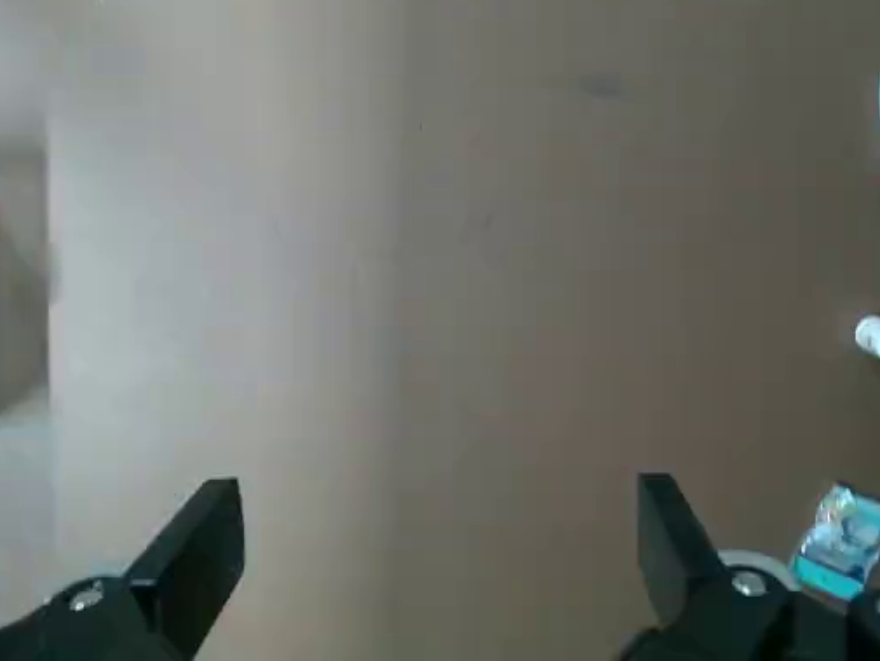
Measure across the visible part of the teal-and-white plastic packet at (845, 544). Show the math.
Actual span ≈ 7.6 cm
Opposite edges: (809, 527), (879, 561)
Apparent span = √((879 − 809)² + (561 − 527)²) = 78 px
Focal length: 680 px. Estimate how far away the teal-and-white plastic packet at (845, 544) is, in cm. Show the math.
Depth = focal length × actual span / apparent span = 680 × 7.6 / 78 = 66.3 cm
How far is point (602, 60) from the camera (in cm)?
58.5
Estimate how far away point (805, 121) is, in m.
0.59
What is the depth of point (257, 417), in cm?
62.4
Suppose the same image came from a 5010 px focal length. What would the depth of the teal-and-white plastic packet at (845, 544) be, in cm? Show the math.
Depth = focal length × actual span / apparent span = 5010 × 7.6 / 78 = 488.2 cm
